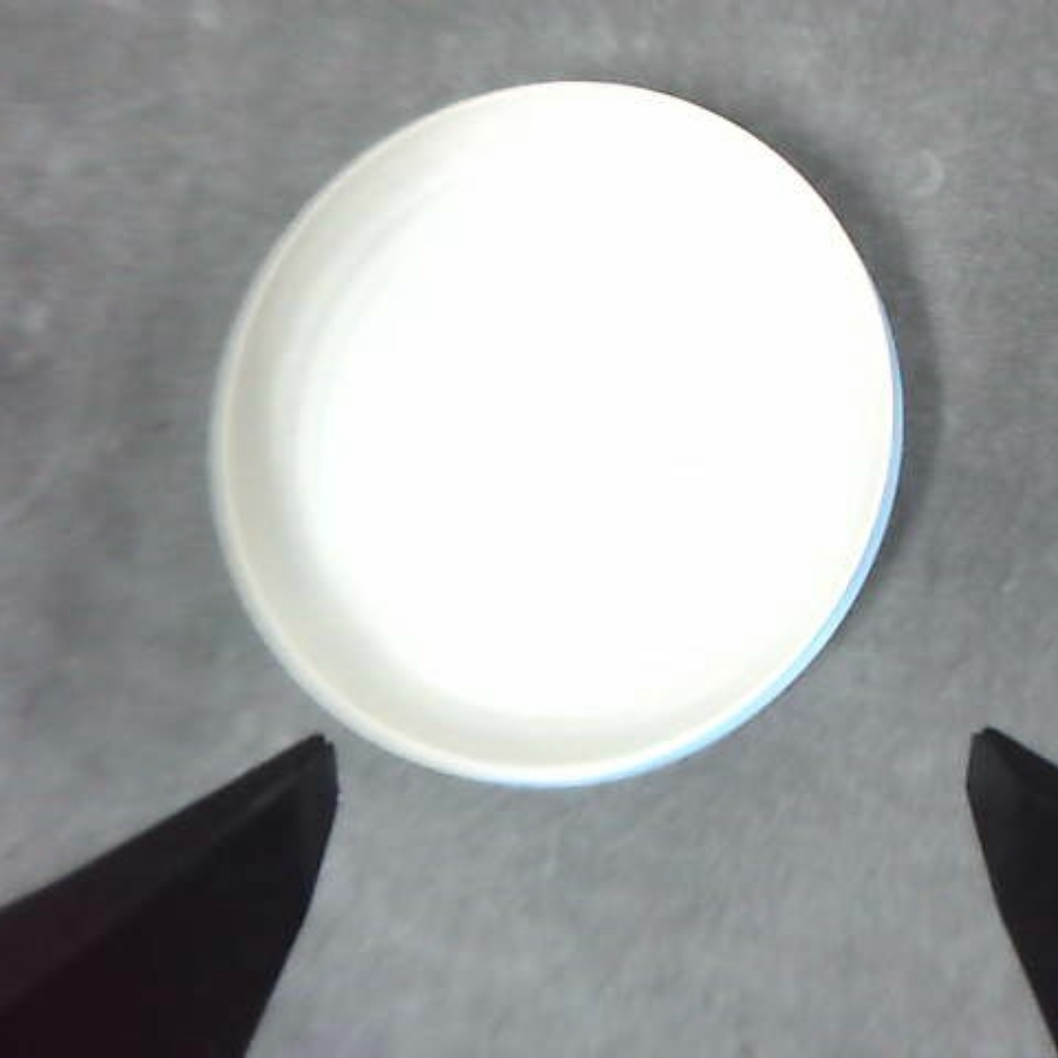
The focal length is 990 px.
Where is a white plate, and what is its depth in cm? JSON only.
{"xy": [558, 417], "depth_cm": 32.0}
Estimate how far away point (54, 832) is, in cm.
34.3
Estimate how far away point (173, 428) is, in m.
0.362
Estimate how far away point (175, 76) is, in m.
0.398
